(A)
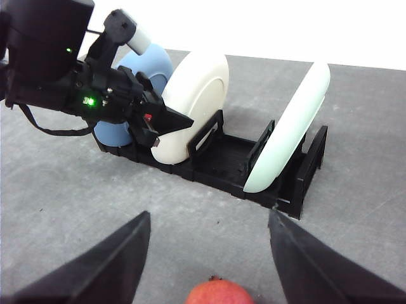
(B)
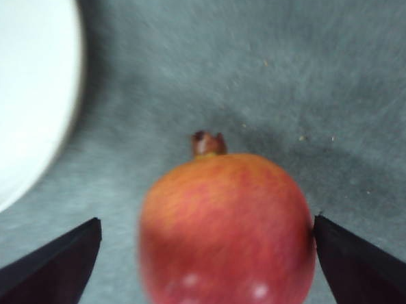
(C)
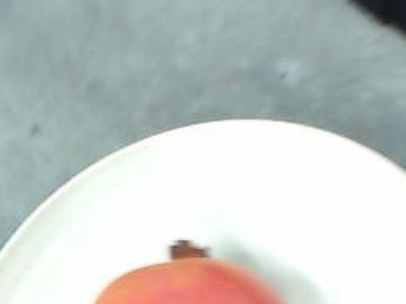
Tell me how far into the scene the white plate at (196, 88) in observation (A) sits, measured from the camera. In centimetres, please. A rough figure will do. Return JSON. {"value_cm": 36}
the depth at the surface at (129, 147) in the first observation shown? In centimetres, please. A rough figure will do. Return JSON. {"value_cm": 52}
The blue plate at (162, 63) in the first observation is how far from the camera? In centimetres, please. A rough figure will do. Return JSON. {"value_cm": 46}
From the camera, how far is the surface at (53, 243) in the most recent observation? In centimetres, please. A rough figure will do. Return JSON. {"value_cm": 31}
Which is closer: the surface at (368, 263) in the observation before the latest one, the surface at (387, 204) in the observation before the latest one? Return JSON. {"value": "surface at (368, 263) in the observation before the latest one"}
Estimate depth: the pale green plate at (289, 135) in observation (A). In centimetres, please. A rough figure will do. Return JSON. {"value_cm": 30}
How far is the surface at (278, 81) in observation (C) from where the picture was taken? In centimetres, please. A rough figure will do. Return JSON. {"value_cm": 33}
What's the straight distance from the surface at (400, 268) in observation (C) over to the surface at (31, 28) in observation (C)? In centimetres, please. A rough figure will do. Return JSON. {"value_cm": 23}
